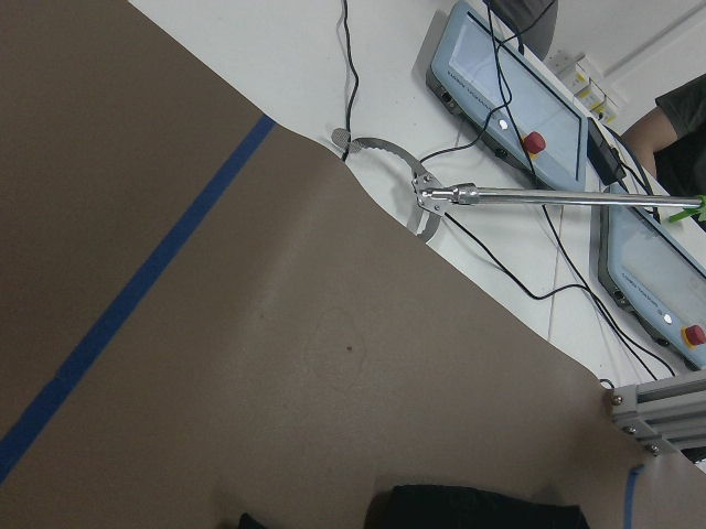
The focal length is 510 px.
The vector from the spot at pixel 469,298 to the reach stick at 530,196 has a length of 29.8 centimetres.
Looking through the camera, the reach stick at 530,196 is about 64.1 centimetres away.
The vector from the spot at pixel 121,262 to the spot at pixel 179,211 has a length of 4.6 centimetres.
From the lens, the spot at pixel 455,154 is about 66.0 centimetres away.
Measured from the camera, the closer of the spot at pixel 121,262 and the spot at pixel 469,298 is the spot at pixel 121,262.
